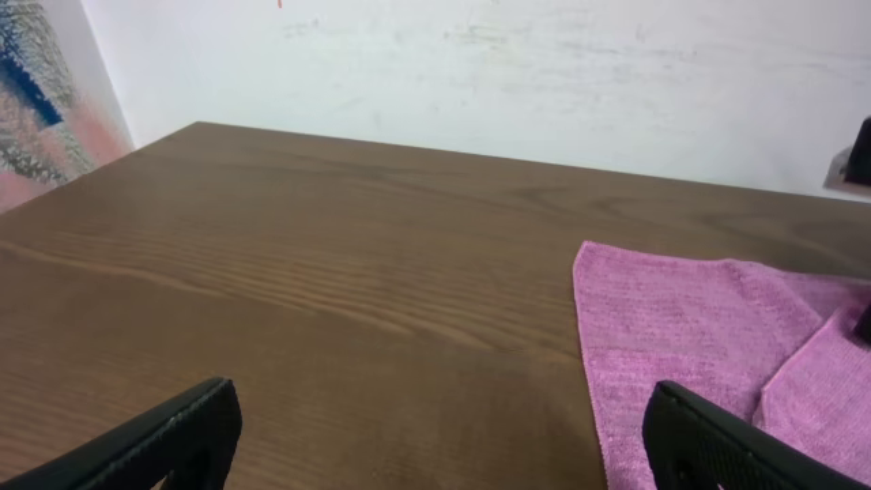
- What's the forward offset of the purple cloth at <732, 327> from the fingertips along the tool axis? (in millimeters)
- The purple cloth at <732, 327> is 214 millimeters ahead.
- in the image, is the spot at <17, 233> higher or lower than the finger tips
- The spot at <17, 233> is higher in the image.
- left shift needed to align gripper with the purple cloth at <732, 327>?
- no
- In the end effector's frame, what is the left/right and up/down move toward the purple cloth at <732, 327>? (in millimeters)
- Move 234 millimeters to the right and 139 millimeters down.
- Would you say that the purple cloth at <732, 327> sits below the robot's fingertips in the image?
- No.
